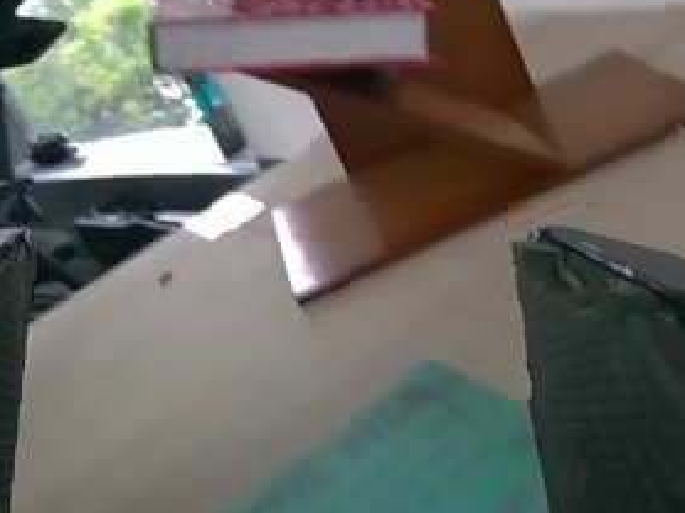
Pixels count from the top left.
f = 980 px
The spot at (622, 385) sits 84 millimeters from the camera.
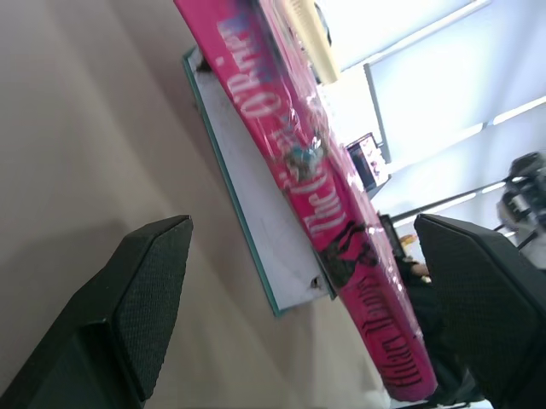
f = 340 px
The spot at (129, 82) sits 136 millimeters from the camera.
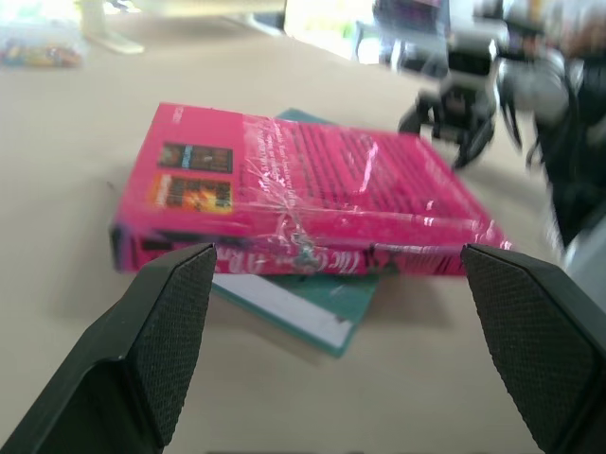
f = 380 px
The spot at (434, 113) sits 407 millimeters from the camera.
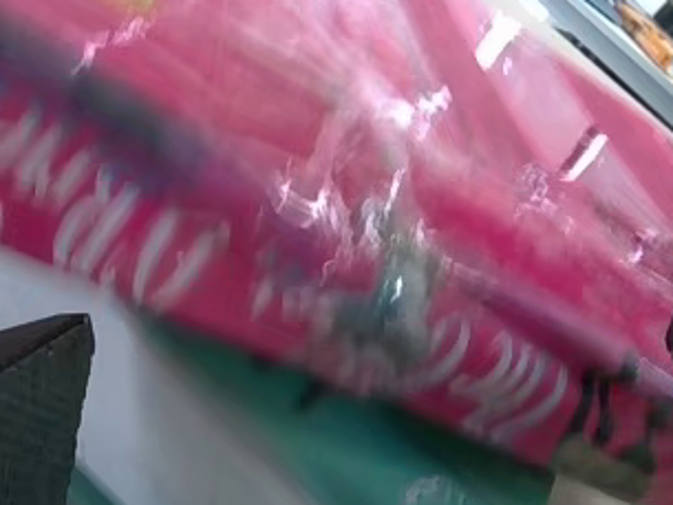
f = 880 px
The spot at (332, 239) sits 104 millimeters from the camera.
